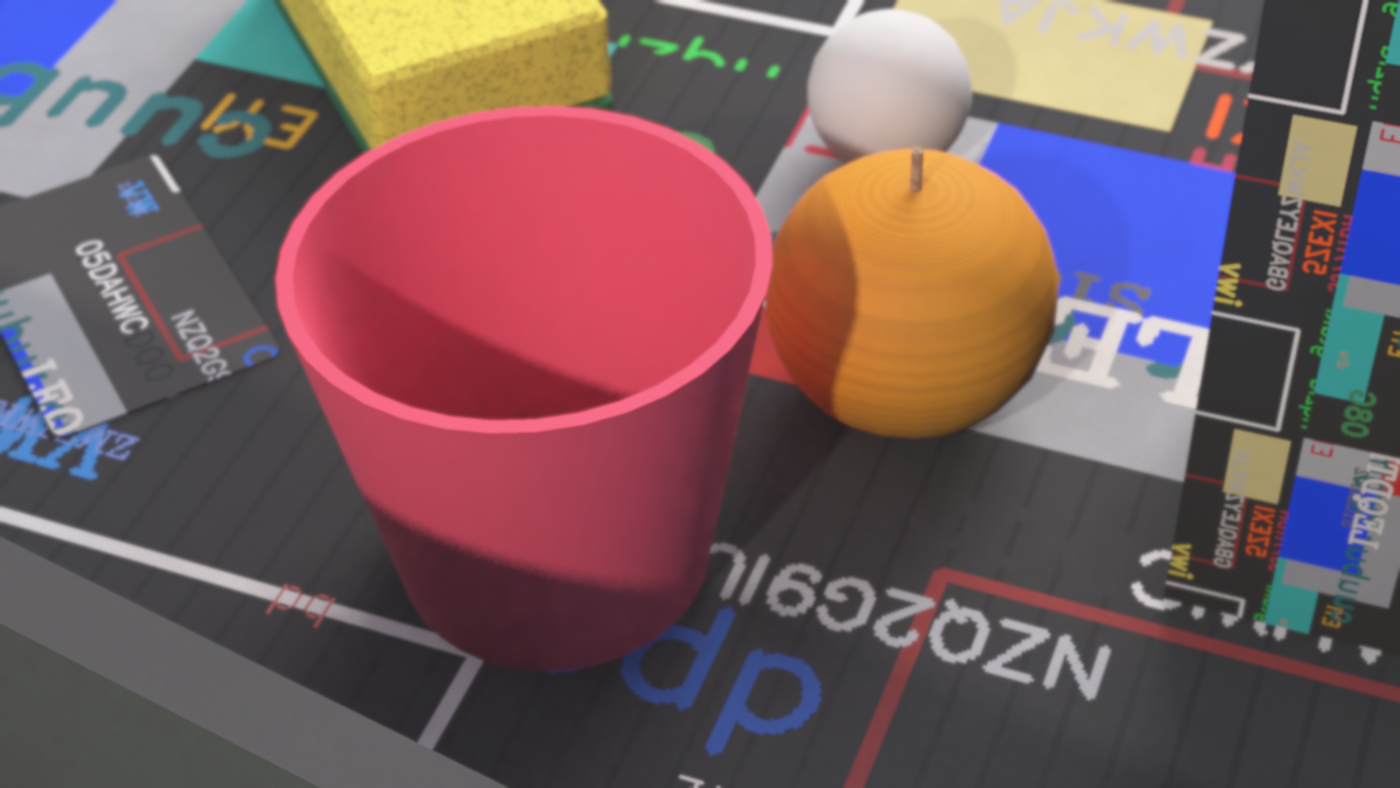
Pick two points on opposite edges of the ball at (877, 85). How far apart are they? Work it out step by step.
Actual size ≈ 3.9 cm
Edge pixels: (808, 93), (969, 75)
Apparent size = √((969 − 808)² + (93 − 75)²) = 162 px
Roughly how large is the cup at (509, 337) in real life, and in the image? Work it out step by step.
Actual size ≈ 10.9 cm
Edge pixels: (444, 639), (559, 107)
Apparent size = √((559 − 444)² + (639 − 107)²) = 544 px
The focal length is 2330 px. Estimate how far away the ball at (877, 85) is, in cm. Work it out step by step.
Depth = focal length × actual size / apparent size = 2330 × 3.9 / 162 = 56.1 cm
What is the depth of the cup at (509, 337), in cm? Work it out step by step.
Depth = focal length × actual size / apparent size = 2330 × 10.9 / 544 = 46.7 cm
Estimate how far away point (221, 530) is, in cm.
49.6
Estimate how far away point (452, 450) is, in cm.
40.5
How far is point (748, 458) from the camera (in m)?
0.507
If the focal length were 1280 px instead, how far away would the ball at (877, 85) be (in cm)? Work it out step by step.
Depth = focal length × actual size / apparent size = 1280 × 3.9 / 162 = 30.8 cm
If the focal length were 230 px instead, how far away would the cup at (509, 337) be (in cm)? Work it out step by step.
Depth = focal length × actual size / apparent size = 230 × 10.9 / 544 = 4.6 cm
